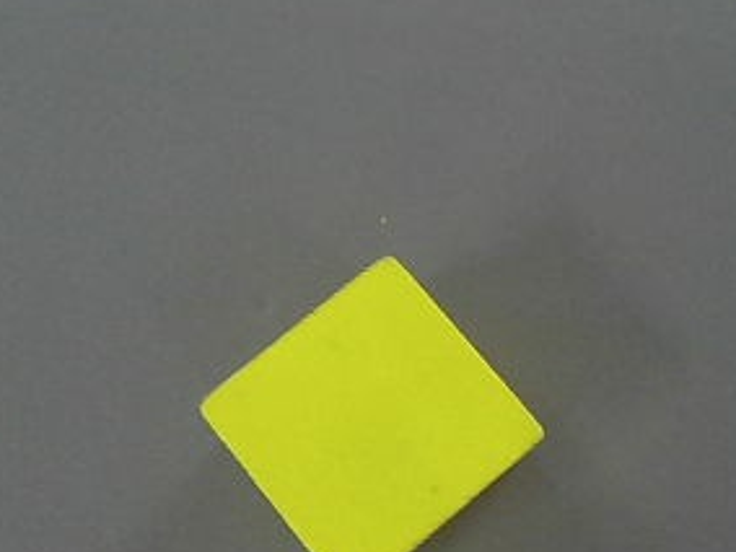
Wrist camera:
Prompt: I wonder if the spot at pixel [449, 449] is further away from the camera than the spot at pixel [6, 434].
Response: no

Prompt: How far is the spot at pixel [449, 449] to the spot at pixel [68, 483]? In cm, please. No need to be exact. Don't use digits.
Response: ten centimetres

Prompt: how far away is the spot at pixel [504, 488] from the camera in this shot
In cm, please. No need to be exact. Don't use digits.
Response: twenty-nine centimetres

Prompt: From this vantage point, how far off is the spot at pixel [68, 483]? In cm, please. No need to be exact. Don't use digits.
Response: thirty centimetres

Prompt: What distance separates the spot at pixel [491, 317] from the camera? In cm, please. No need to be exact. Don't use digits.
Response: thirty centimetres

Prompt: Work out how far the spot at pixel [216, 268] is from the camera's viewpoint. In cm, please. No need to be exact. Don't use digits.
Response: thirty-one centimetres

